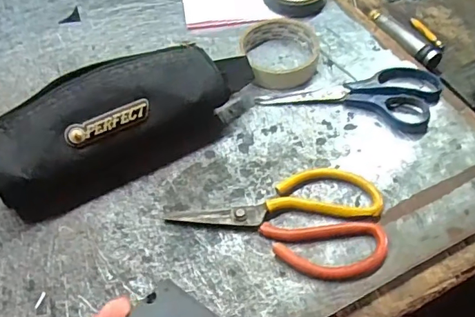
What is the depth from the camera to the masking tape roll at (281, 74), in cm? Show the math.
Edge pixels: (240, 49), (319, 49)
Real size parallel to the image plane ≈ 8.5 cm
Size in the image = 319 - 240 = 79 px
Focal length ≈ 490 px
Depth = focal length * real size / size in the image = 490 * 8.5 / 79 = 52.7 cm
